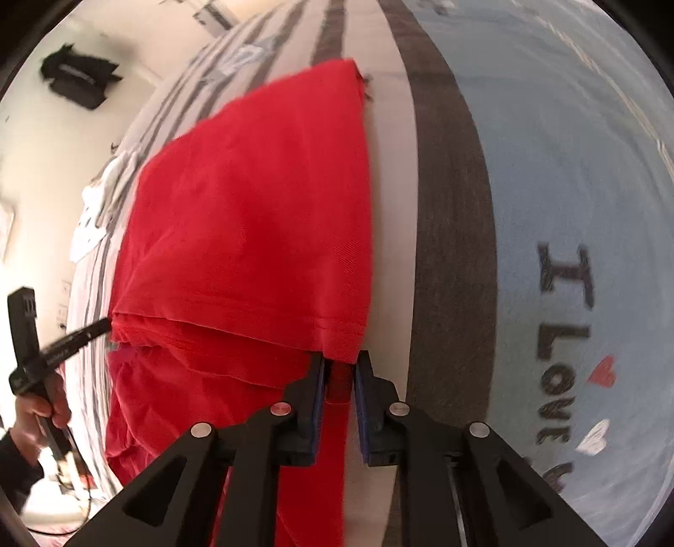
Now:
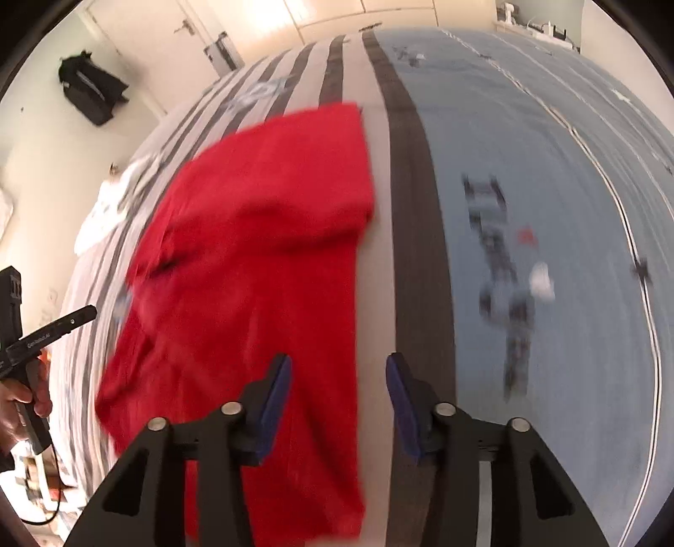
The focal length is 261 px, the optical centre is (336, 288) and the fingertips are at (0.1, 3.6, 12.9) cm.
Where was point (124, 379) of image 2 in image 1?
[123, 445]
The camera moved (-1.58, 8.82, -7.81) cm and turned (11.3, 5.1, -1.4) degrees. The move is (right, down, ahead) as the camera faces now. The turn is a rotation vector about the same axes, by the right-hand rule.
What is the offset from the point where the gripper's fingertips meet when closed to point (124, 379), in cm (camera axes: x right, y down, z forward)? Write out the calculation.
Same point in image 1: (123, 445)
Lens distortion: too large to triangulate
Depth: about 20.9 cm
Right of the camera: about -24.2 cm
Down from the camera: about 10.4 cm
From the fingertips = (right, down, depth) - fingertips = (-24.2, 10.4, 20.9) - (0.1, 3.6, 12.9) = (-24.3, 6.8, 8.0) cm
Is that point where the fingertips would close? no
